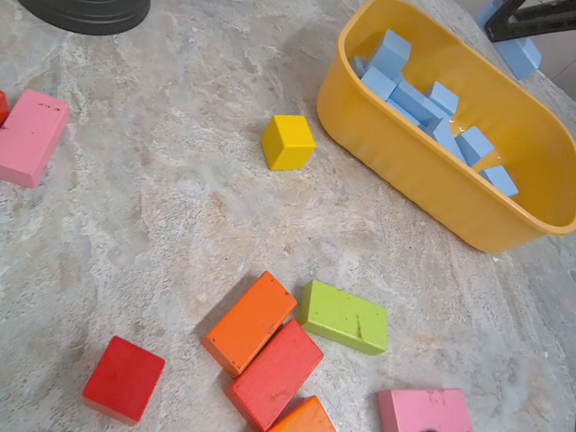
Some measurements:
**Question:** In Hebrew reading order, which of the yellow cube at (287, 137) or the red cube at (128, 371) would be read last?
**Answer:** the red cube

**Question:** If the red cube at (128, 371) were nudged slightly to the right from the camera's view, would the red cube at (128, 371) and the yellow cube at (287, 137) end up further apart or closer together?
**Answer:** closer together

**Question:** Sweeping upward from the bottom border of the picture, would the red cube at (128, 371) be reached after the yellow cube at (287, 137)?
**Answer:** no

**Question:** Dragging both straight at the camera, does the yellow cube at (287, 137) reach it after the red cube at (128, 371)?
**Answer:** yes

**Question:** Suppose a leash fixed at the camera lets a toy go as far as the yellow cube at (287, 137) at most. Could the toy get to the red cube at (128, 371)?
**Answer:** yes

